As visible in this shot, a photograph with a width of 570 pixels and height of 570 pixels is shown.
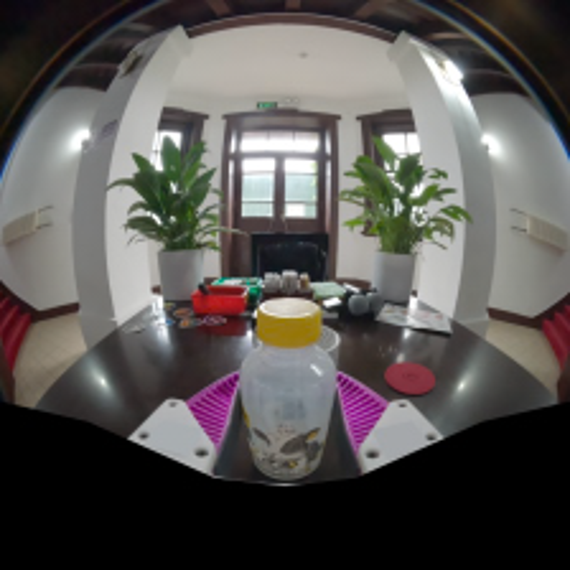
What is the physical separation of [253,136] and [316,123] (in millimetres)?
1127

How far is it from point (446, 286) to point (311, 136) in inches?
133.91

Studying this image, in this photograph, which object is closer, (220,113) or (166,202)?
(166,202)

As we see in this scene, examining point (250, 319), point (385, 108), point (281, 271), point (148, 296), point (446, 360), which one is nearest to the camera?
point (446, 360)

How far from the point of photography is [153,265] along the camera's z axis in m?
3.288

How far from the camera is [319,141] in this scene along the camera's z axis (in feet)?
10.703

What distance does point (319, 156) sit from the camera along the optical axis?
333.0cm

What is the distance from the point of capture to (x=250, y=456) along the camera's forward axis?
0.607 ft

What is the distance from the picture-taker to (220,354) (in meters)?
0.404

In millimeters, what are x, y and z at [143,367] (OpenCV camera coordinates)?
(-261, 153, 326)

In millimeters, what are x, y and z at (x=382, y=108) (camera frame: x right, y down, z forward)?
(1711, -3097, 2656)

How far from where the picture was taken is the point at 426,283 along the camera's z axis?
1.329 meters

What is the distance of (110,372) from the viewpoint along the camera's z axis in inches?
11.19

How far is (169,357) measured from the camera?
1.224 ft

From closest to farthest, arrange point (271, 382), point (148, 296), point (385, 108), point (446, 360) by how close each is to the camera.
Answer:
point (271, 382) → point (446, 360) → point (148, 296) → point (385, 108)

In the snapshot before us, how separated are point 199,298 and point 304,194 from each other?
11.273 feet

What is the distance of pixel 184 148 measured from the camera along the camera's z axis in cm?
306.7

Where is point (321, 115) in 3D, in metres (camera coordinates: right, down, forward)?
(0.587, -2.733, 2.804)

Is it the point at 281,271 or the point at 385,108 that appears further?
the point at 385,108

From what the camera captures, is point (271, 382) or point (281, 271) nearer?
point (271, 382)

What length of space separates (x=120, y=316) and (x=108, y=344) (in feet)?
3.407

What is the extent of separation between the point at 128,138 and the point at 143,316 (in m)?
1.289

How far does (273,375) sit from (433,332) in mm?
540
